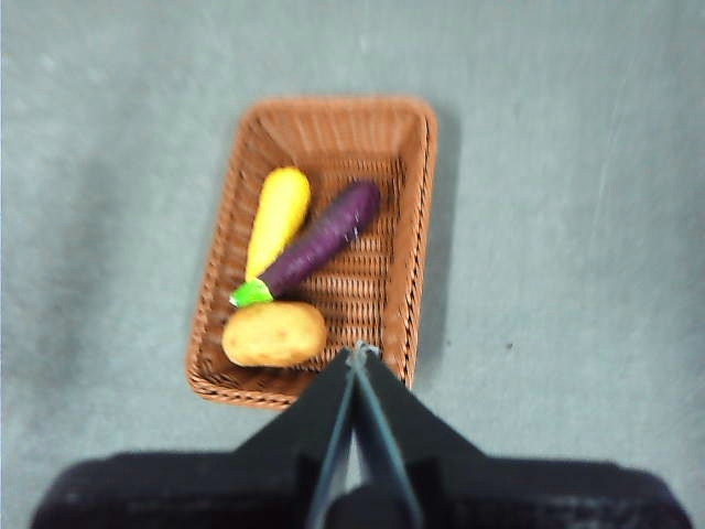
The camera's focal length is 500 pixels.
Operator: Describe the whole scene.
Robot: A rectangular woven basket sits on a grey surface, holding a purple eggplant, a potato and a long yellow item. Dark gripper fingers reach in from the bottom edge of the picture.
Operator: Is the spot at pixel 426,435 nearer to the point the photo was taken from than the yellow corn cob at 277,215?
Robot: Yes.
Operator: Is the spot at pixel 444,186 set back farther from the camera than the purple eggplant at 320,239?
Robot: Yes.
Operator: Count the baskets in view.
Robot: One basket.
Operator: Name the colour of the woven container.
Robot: The woven container is brown.
